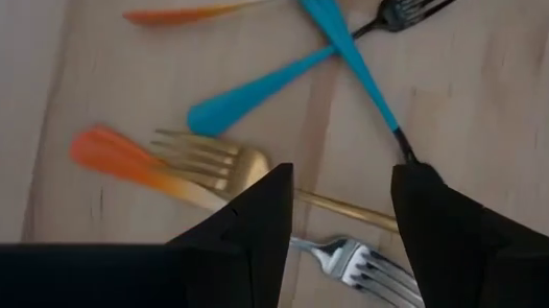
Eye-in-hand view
Q: Need to know: does aligning with the dark fork @ (x=414, y=1) require a leftward move of the jaws? Return a boolean.
A: false
Q: Up or down relative to the camera picture to get the arm pointing at the dark fork @ (x=414, y=1)? Use a full sentence.
A: Per the wrist feed, pointing the jaws at the dark fork @ (x=414, y=1) needs a move up.
Q: Teleop check — nudging the hand 30 centimeters forward, would it still be short of the dark fork @ (x=414, y=1)? Return a boolean.
A: false
Q: Compute the distance along the gripper's forward axis from the finger tips to the gold fork @ (x=213, y=162). [centimetres] Use a full sentence.
A: Measured along the approach axis, the fingertips are short of the gold fork @ (x=213, y=162) by 6.5 centimeters.
Q: side-to-side offset of the gold fork @ (x=213, y=162) from fingertips
[centimetres] Use a full sentence.
A: With respect to the gripper tips, the lateral displacement of the gold fork @ (x=213, y=162) is 6.5 centimeters left.
